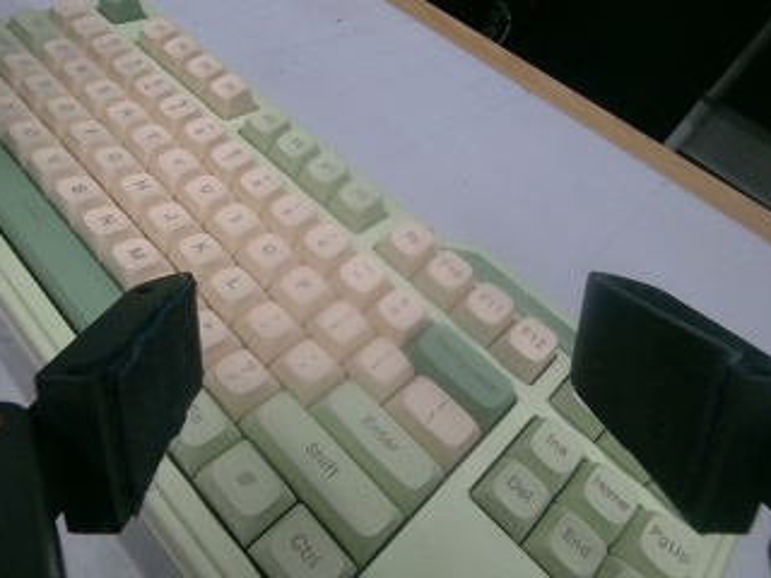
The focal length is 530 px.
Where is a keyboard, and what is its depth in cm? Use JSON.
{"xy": [393, 451], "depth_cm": 14.9}
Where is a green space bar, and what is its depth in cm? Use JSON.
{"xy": [71, 278], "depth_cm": 16.5}
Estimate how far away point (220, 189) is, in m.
0.202
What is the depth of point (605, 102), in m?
1.575
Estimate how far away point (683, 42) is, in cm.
136.1
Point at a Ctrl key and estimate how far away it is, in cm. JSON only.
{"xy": [295, 550], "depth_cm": 12.8}
